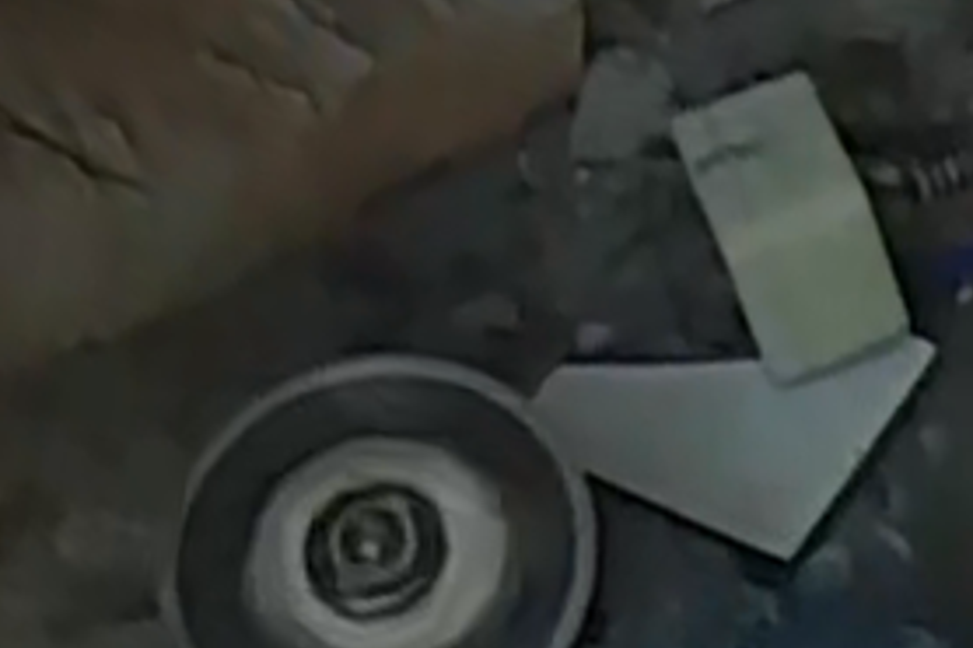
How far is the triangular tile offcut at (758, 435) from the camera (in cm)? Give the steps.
Edges: (532, 401), (929, 367)
Physical size ≈ 10.6 cm
Apparent size = √((929 - 532)² + (401 - 367)²) = 398 px
Focal length ≈ 2500 px
Distance = focal length · physical size / apparent size = 2500 · 10.6 / 398 = 66.6 cm
